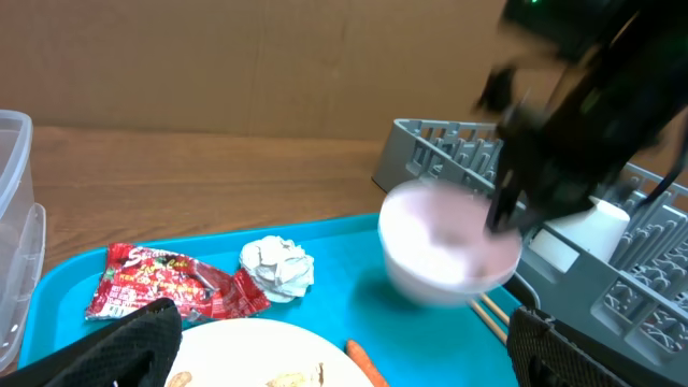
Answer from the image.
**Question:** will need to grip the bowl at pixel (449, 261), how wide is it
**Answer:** ~11.7 cm

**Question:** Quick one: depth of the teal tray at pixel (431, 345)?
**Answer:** ~31.4 cm

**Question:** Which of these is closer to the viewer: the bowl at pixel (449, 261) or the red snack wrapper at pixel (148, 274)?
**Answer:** the red snack wrapper

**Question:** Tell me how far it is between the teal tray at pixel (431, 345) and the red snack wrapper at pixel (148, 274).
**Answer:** ~24.9 cm

